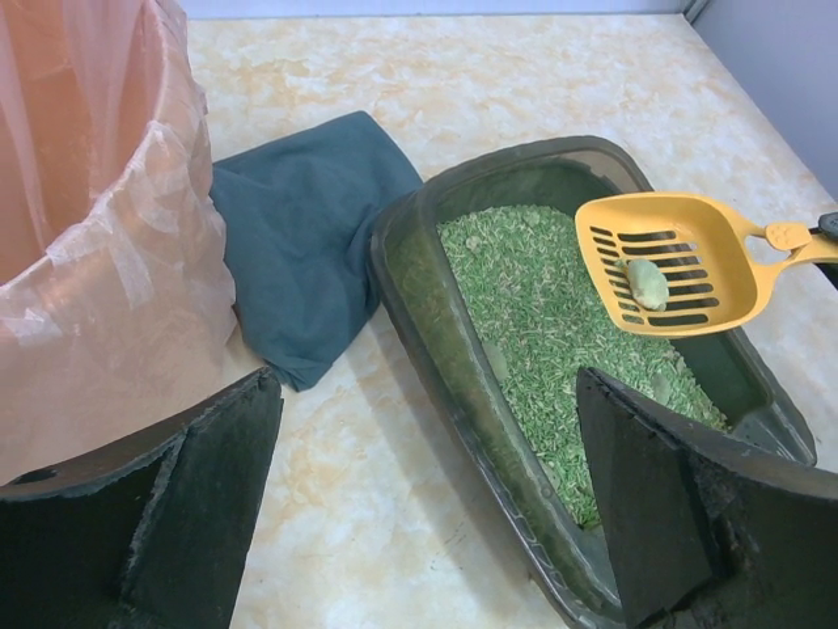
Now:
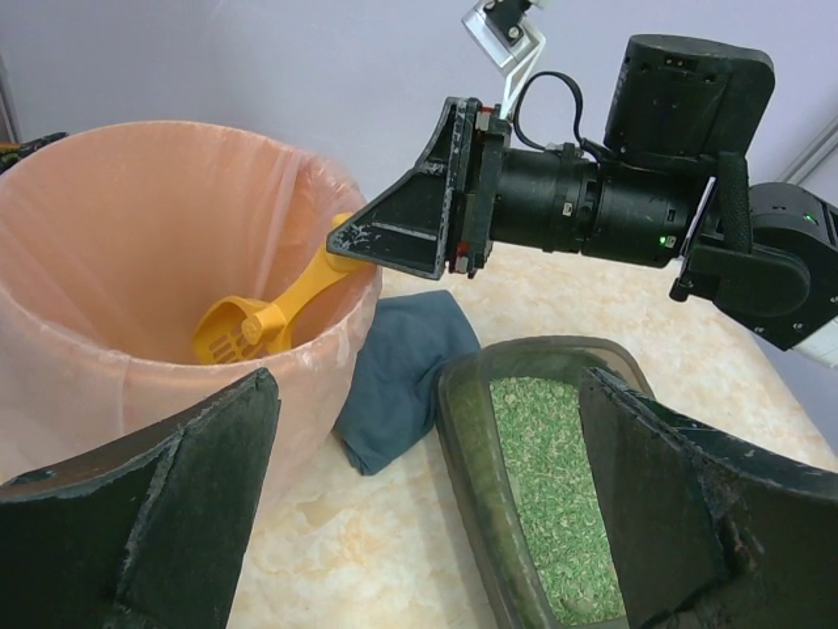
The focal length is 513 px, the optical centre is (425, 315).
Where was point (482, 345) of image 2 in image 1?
[424, 178]
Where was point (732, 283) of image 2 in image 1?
moved
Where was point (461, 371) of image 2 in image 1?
[398, 224]
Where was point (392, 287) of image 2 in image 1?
[287, 122]
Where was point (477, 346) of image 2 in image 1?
[417, 181]
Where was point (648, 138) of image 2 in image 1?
moved
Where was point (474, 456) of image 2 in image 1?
[438, 341]
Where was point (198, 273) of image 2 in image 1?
out of view
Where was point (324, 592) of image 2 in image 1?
[279, 555]
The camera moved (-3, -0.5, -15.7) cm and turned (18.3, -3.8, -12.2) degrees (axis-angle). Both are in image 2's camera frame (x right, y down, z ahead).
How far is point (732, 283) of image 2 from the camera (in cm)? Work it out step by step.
Match in image 1: it moved, so can't triangulate
Estimated depth ≈ 25.4 cm
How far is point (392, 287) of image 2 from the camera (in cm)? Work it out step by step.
Match in image 1: (287, 122)
Lens distortion: small
Without the rotation = (287, 122) rotated by (-18.3, 3.8, 12.2) degrees = (355, 276)
Disparity in x = 355 - 392 = -37 px
Pixels from centre = 355 - 425 = -70 px
Depth = (focal length × move right - pixels from centre × move ahead) / disparity = (513 × (-3) - (-70) × (-15.7)) / (-37) = (-1539 - 1099) / (-37) = -2638 / (-37) = 71.3 cm
